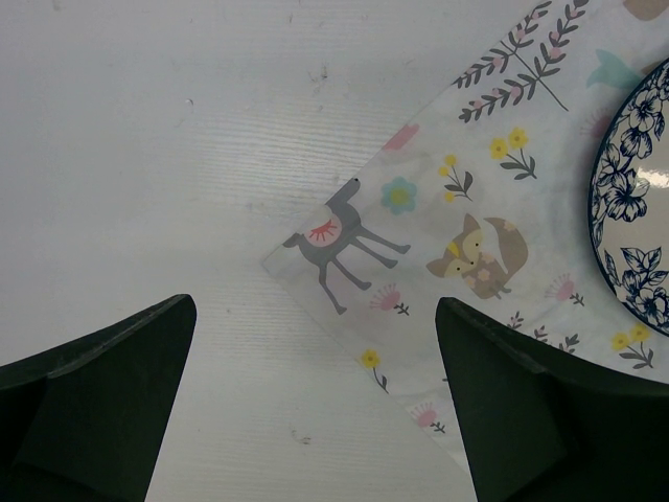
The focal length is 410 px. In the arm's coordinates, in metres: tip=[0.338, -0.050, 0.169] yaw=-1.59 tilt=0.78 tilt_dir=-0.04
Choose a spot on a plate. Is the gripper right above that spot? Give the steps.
Plate: at (628, 201)
Spot straight below the gripper: (320, 260)
Gap right in the picture ≈ 0.216 m
Gap up in the picture ≈ 0.043 m
Picture right, in the arm's axes = (cos(yaw), sin(yaw)) = (cos(-1.59), sin(-1.59)) = (-0.019, -1.000)
Picture up, in the arm's axes = (-sin(yaw), cos(yaw)) = (1.000, -0.019)
Move = gap right · picture right + gap up · picture up = 0.216 · (-0.019, -1.000) + 0.043 · (1.000, -0.019) = (0.039, -0.217) m
Goal = tip + move = (0.338, -0.050) + (0.039, -0.217) = (0.377, -0.267) m
Length of the move = √(0.039² + (-0.217)²) = 0.220 m
Lined up (within 0.02 m)? 0.220 ≥ 0.02, so no
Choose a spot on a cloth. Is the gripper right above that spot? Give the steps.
Cloth: at (467, 209)
Spot straight below the gripper: (320, 260)
Gap right in the picture ≈ 0.105 m
Gap up in the picture ≈ 0.037 m
Picture right, in the arm's axes = (cos(yaw), sin(yaw)) = (cos(-1.59), sin(-1.59)) = (-0.019, -1.000)
Picture up, in the arm's axes = (-sin(yaw), cos(yaw)) = (1.000, -0.019)
Move = gap right · picture right + gap up · picture up = 0.105 · (-0.019, -1.000) + 0.037 · (1.000, -0.019) = (0.035, -0.106) m
Goal = tip + move = (0.338, -0.050) + (0.035, -0.106) = (0.373, -0.156) m
Length of the move = √(0.035² + (-0.106)²) = 0.112 m
Lined up (within 0.02 m)? 0.112 ≥ 0.02, so no
